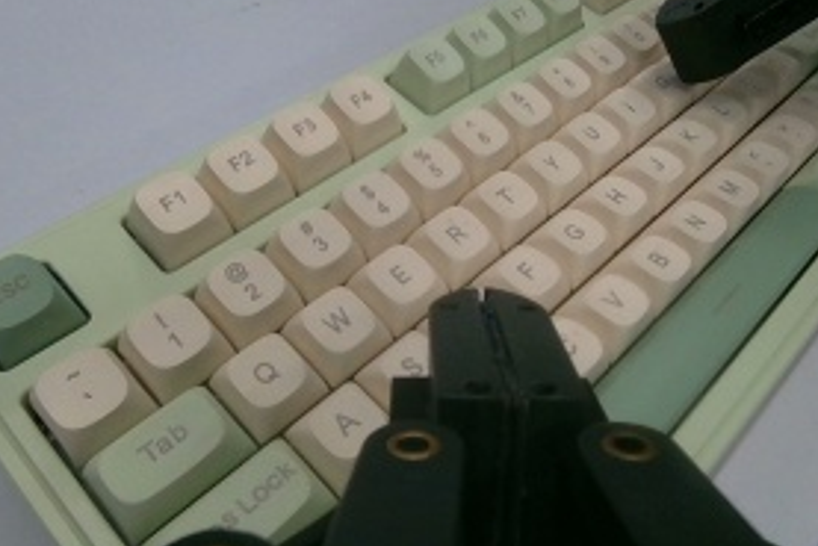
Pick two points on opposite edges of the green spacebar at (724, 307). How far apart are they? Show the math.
Physical span ≈ 1.8 cm
Edges: (694, 281), (752, 331)
Apparent span = √((752 - 694)² + (331 - 281)²) = 77 px
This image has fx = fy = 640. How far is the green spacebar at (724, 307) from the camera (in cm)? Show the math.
Depth = focal length × physical span / apparent span = 640 × 1.8 / 77 = 15.0 cm
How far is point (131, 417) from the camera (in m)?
0.123
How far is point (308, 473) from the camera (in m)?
0.122
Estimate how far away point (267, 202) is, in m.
0.156
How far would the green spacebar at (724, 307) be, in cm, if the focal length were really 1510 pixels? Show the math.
Depth = focal length × physical span / apparent span = 1510 × 1.8 / 77 = 35.3 cm
